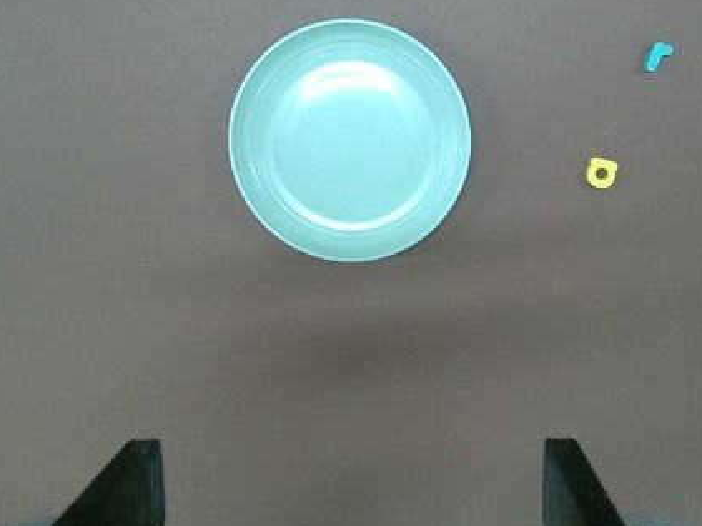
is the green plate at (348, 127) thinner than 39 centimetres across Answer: yes
